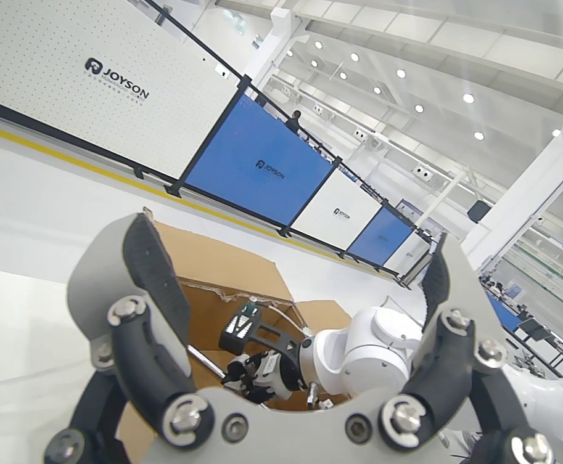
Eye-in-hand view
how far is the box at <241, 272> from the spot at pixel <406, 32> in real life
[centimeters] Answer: About 1044.0 cm
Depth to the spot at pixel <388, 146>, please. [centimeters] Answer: About 977.7 cm
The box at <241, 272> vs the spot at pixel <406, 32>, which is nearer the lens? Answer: The box at <241, 272>
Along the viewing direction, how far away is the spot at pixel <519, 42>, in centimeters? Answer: About 631.3 cm
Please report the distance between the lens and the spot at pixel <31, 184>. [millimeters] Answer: About 1537 mm
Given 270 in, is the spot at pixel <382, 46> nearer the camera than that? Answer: No
